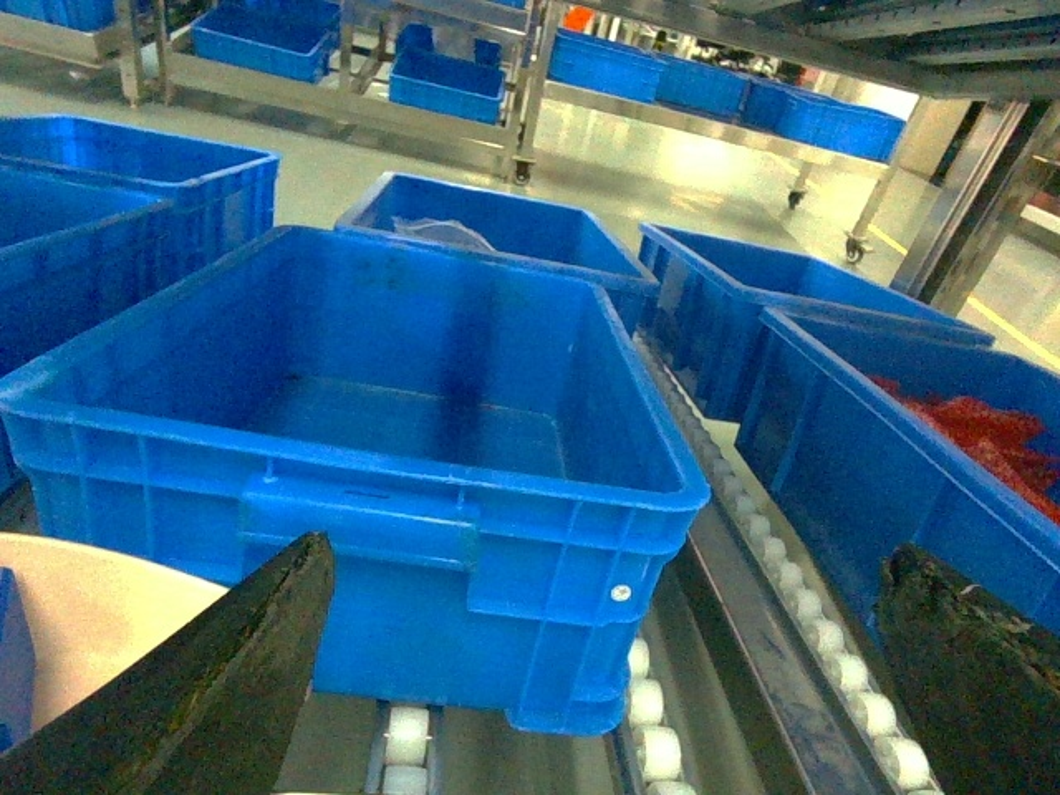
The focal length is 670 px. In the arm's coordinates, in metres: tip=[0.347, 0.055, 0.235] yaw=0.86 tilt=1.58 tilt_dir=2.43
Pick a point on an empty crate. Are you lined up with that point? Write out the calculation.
Empty crate: at (356, 464)
Spot straight below the gripper: below the image
Error right in the image ≈ -0.068 m
Error up in the image ≈ 0.159 m
Image right, in the arm's axes = (cos(yaw), sin(yaw)) = (cos(0.86), sin(0.86)) = (0.652, 0.758)
Image up, in the arm's axes = (-sin(yaw), cos(yaw)) = (-0.758, 0.652)
Move = error right · image right + error up · image up = -0.068 · (0.652, 0.758) + 0.159 · (-0.758, 0.652) = (-0.165, 0.052) m
New position = tip + move = (0.347, 0.055) + (-0.165, 0.052) = (0.182, 0.107) m
Distance to move = √((-0.165)² + 0.052²) = 0.173 m
Lined up (within 0.02 m)? 0.173 ≥ 0.02, so no
